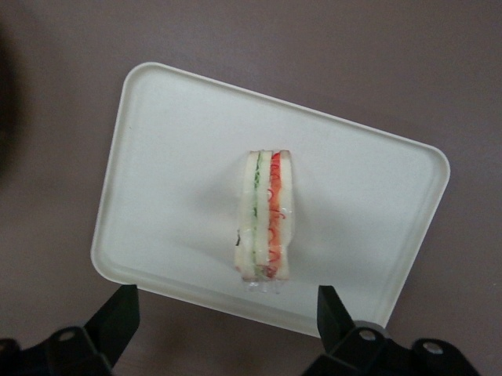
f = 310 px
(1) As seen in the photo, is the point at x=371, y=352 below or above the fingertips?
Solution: below
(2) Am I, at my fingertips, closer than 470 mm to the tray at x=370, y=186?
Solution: yes
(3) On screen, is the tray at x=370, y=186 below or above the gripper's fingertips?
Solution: above
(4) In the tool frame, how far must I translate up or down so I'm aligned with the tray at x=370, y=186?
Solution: 27 mm up
